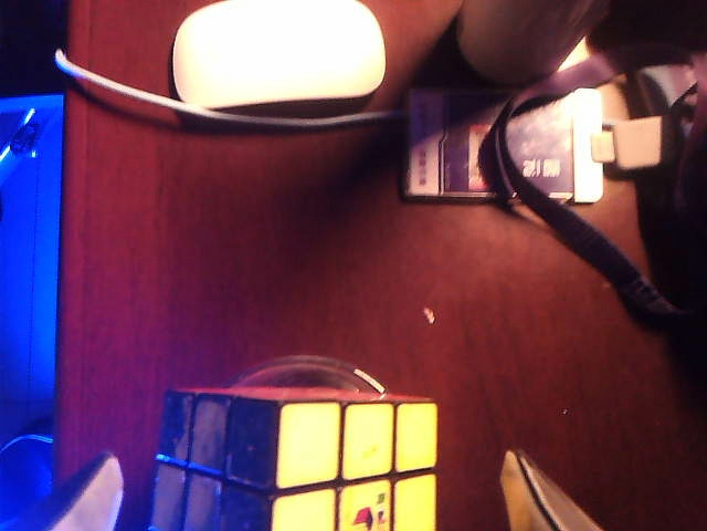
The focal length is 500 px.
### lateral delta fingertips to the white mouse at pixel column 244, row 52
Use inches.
Maybe 2.2 in to the left.

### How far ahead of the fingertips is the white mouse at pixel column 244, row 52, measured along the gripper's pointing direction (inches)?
Approximately 8.8 in.

